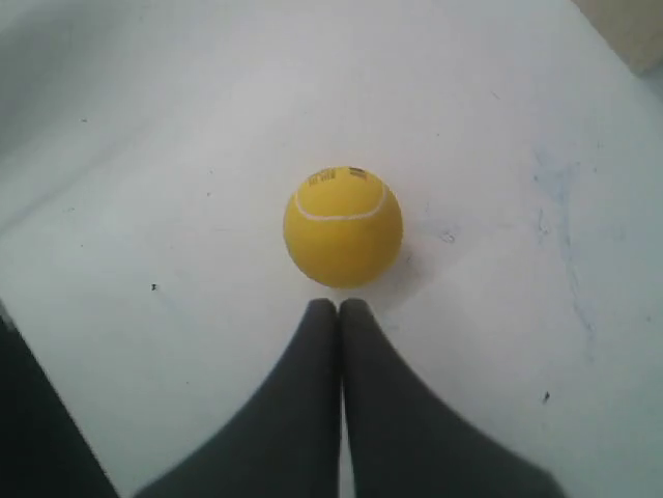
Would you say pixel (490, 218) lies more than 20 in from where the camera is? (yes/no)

No

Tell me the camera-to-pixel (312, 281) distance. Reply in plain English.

It's about 11.1 in away.

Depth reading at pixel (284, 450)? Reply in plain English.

Somewhere near 2.7 in.

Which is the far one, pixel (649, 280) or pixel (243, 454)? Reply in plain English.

I'd go with pixel (649, 280).

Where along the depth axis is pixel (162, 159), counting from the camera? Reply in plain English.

The camera is 11.6 in from pixel (162, 159).

